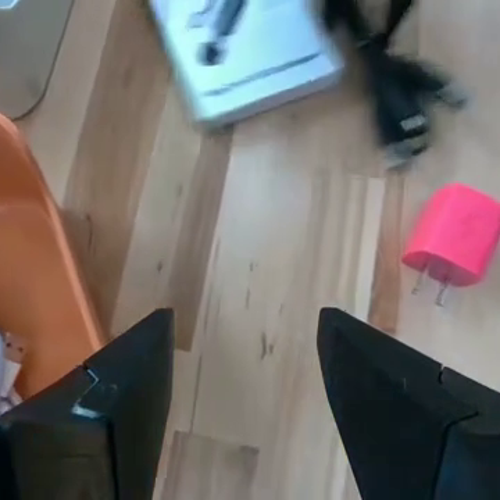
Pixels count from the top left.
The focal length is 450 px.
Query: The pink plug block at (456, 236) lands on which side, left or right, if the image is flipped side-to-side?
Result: Left
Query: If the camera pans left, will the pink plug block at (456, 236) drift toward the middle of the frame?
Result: No
